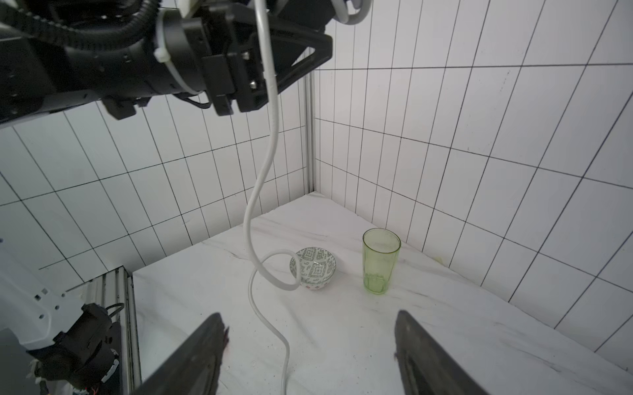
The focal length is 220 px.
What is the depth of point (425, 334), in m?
0.077
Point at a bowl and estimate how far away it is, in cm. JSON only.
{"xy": [313, 268], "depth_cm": 59.2}
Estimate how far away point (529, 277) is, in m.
0.481
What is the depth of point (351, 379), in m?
0.400
